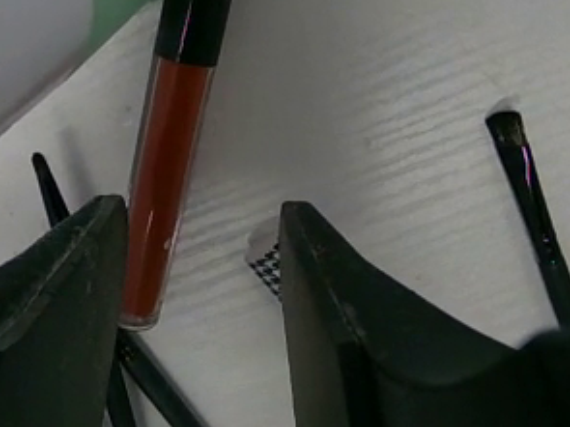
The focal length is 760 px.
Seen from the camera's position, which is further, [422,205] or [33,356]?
[422,205]

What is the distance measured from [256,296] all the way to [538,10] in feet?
0.296

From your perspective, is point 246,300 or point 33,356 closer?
point 33,356

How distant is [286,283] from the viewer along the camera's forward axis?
0.139m

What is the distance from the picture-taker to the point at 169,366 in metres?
0.193

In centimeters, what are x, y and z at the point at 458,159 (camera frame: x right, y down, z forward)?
(3.8, -1.2, 17.0)

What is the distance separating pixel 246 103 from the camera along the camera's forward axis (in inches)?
6.46

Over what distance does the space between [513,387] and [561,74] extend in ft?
0.441

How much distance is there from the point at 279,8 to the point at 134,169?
0.155 ft

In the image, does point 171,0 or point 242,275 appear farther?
point 242,275

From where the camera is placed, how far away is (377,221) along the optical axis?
0.578 ft

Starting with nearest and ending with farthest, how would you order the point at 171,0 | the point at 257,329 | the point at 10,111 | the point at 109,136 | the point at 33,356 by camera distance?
the point at 10,111, the point at 33,356, the point at 171,0, the point at 109,136, the point at 257,329

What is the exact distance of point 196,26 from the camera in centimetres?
14.7

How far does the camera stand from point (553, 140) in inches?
6.60

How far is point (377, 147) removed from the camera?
168 millimetres

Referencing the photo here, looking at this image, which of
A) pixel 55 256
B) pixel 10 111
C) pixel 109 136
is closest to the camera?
pixel 10 111

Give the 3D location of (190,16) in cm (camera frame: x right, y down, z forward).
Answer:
(-1.9, -3.9, 14.6)

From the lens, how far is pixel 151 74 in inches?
6.09

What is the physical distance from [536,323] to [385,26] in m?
0.081

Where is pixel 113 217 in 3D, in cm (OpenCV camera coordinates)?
(-3.2, 0.1, 13.9)

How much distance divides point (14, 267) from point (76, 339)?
0.014m

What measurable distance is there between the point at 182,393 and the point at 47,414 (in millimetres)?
106

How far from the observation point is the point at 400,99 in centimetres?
16.4
